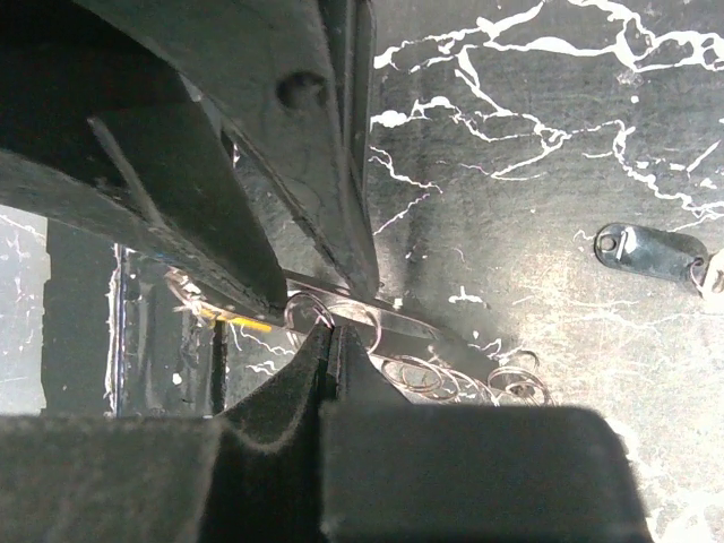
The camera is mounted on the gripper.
(1) Estimate how far from the lens the point at 215,378 is.
A) 11.4 cm
B) 28.4 cm
C) 18.0 cm
Solution: B) 28.4 cm
(2) I need to know: is the point at 488,327 over 10 cm from the camera?
A) Yes
B) No
Solution: A) Yes
(3) Determine whether the point at 225,326 is positioned at a distance of less than 60 cm from the camera.
A) Yes
B) No
Solution: A) Yes
(4) Depth-wise, the point at 299,154 or the point at 319,264: which comes first?
A) the point at 299,154
B) the point at 319,264
Solution: A) the point at 299,154
(5) I want to know how far the point at 509,427 is from the camera.
A) 9.9 cm
B) 5.7 cm
C) 3.3 cm
D) 1.9 cm
Solution: C) 3.3 cm
(6) What is the true 3D distance from the point at 299,154 to the point at 215,378?
A) 22.4 cm
B) 48.0 cm
C) 102.7 cm
Solution: A) 22.4 cm
